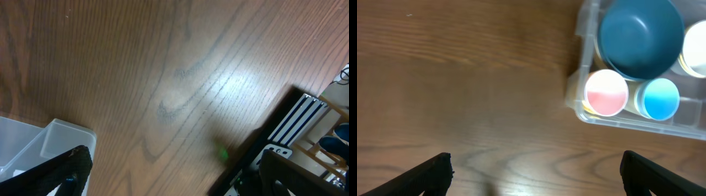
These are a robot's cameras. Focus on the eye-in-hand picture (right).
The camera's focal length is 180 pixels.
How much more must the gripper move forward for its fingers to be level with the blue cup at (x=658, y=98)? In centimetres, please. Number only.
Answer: 22.3
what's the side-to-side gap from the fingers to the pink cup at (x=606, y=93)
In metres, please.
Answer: right by 0.123
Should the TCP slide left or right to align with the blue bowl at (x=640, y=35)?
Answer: right
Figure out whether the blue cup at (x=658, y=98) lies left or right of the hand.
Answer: right
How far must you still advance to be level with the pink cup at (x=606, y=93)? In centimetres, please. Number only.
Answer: 19.7
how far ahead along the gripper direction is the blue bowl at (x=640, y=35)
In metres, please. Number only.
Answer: 0.338
